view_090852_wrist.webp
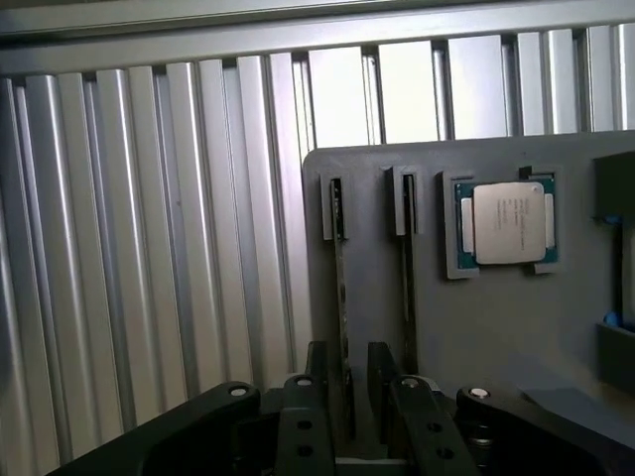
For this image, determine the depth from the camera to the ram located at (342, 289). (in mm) Roughly 211 mm from the viewpoint.
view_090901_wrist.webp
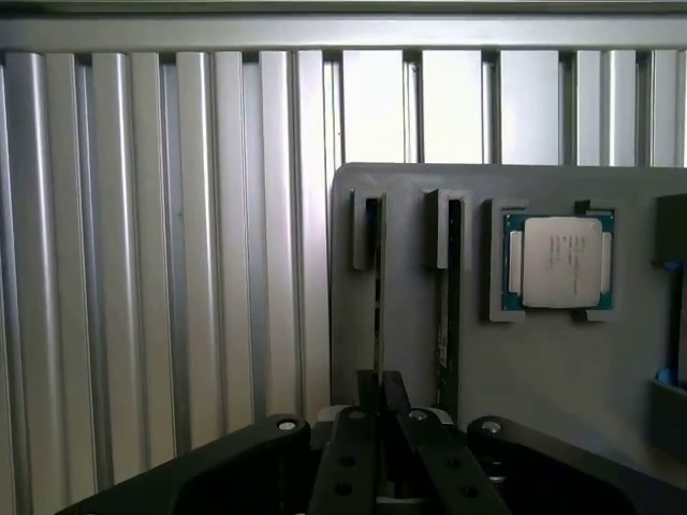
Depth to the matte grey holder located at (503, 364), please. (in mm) It's roughly 208 mm from the lens.
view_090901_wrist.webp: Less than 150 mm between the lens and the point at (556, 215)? No
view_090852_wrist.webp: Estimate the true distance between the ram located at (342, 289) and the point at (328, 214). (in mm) About 42 mm.
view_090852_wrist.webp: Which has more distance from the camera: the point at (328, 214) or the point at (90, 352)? The farther one is the point at (90, 352).
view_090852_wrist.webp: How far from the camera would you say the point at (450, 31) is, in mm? Around 220 mm.
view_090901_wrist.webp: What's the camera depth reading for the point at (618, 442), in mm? Close to 212 mm.
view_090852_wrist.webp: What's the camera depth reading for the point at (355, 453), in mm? Looks like 221 mm.
